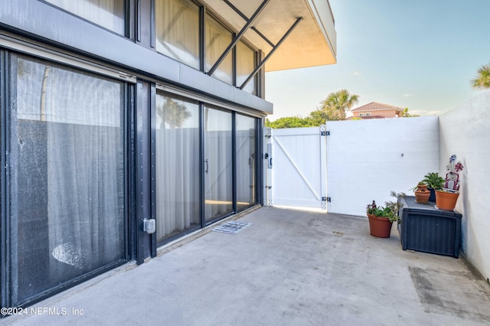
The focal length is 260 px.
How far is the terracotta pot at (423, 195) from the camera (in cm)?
356.9
